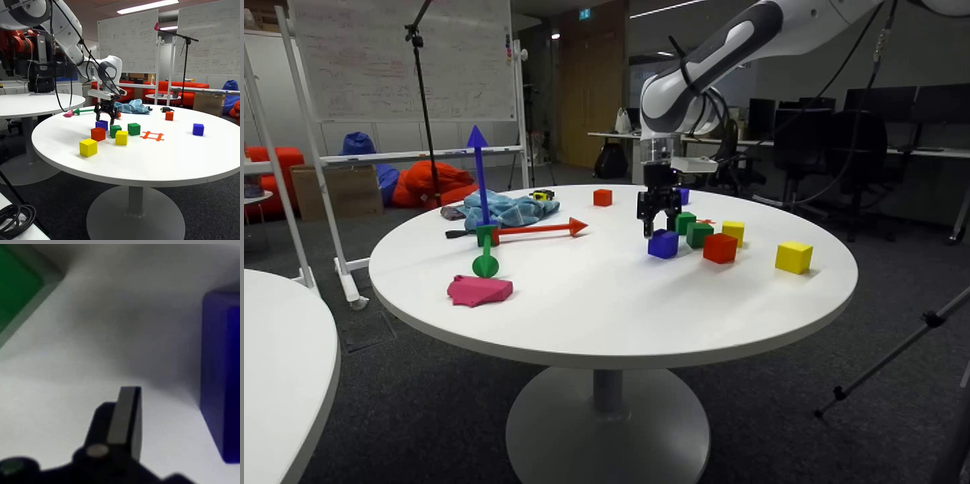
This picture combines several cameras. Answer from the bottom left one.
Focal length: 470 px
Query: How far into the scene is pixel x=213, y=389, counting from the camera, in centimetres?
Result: 15.6cm.
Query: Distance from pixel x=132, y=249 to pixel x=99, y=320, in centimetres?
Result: Roughly 3.0cm in a straight line.
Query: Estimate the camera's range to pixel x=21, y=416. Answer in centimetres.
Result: About 19.2cm from the camera.
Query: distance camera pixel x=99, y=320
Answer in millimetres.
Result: The depth is 183mm.
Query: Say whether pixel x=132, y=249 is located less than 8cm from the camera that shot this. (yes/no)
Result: no
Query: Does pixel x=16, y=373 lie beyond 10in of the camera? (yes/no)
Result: no
